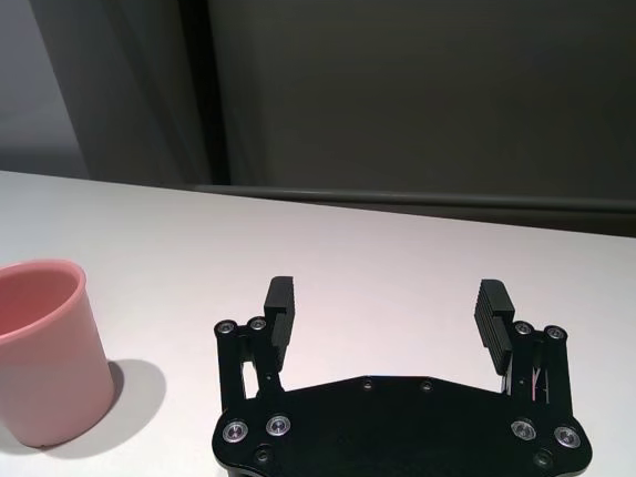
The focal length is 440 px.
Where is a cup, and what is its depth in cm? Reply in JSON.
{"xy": [55, 375], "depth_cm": 21.7}
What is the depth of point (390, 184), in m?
0.95
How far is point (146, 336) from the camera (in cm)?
31.1
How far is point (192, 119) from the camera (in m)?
0.91
